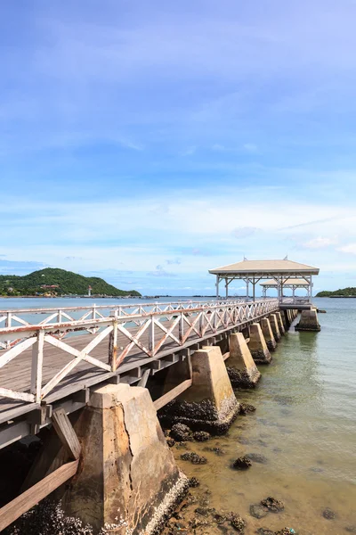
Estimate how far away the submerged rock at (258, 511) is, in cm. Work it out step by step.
Endpoints: (249, 511), (268, 511)
Actual size ≈ 32.1 cm
Size in pixels = 268 − 249 = 19 px
Focal length ≈ 350 px
Depth = focal length × actual size ÷ size in pixels = 350 × 32.1 ÷ 19 = 591.3 cm
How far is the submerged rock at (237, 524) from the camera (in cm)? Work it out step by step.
Endpoints: (238, 514), (238, 532)
Actual size ≈ 29.0 cm
Size in pixels = 532 − 514 = 18 px
Depth = focal length × actual size ÷ size in pixels = 350 × 29.0 ÷ 18 = 563.9 cm
